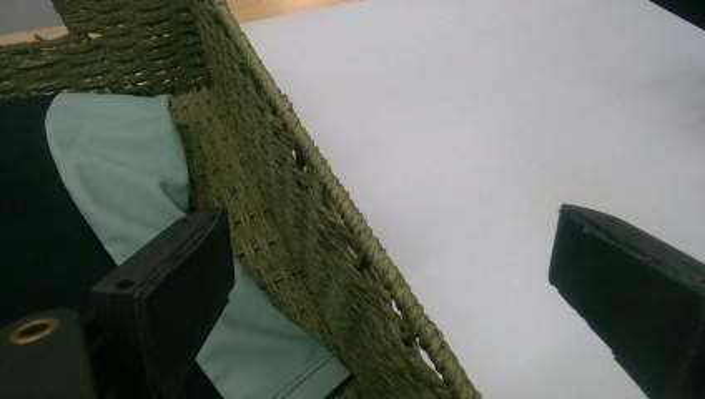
Prompt: Find the distance between the spot at x=569, y=363 and the camera.
Response: 21.4 cm

Prompt: Which one is more distant from the lens: the bare white tabletop at x=481, y=125 or the pale green cloth at x=123, y=167?
Response: the bare white tabletop

Prompt: Tell me which of the spot at x=168, y=45 and the spot at x=133, y=193 sits nearer to the lens.
Response: the spot at x=133, y=193

